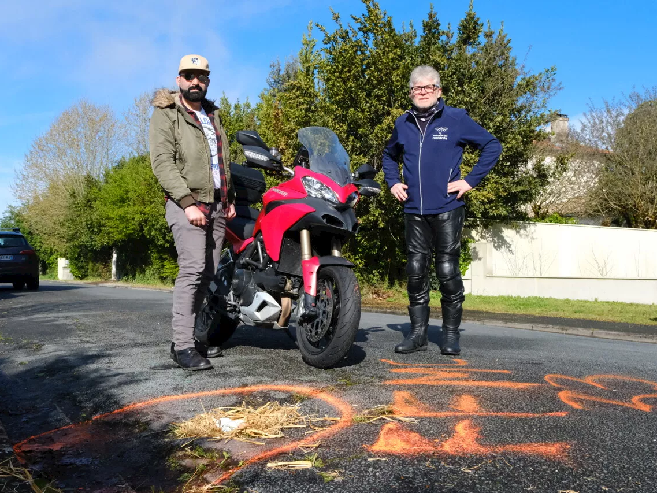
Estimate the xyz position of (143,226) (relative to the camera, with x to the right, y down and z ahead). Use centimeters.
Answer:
(-853, -93, 2844)

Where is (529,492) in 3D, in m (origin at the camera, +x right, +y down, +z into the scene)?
(0.67, 0.82, 2.10)

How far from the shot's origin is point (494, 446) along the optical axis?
2556 millimetres

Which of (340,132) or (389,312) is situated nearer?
(389,312)

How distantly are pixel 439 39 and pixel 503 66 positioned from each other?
76.1 inches

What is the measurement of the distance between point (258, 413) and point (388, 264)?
14762mm

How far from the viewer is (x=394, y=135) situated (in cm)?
530

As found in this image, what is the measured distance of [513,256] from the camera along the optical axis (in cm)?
1958

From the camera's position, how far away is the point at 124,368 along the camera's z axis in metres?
4.33

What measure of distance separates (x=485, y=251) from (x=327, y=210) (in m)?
15.8

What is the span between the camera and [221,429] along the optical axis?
2762mm

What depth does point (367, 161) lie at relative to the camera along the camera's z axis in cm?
1496

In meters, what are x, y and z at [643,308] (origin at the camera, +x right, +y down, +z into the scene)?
(7.55, 1.50, 15.16)

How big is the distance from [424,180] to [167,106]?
206cm

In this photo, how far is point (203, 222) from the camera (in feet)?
14.2

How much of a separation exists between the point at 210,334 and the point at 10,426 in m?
2.02

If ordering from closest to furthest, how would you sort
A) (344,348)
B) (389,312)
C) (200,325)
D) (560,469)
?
(560,469), (344,348), (200,325), (389,312)

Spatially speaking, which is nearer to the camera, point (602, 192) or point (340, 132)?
point (340, 132)

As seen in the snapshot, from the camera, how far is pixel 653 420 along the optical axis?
3.06 m

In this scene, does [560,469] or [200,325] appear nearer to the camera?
[560,469]

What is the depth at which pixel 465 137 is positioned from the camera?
498 cm

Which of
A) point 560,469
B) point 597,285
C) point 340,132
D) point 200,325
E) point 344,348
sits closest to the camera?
point 560,469

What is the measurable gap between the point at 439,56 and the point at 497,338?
35.3 ft
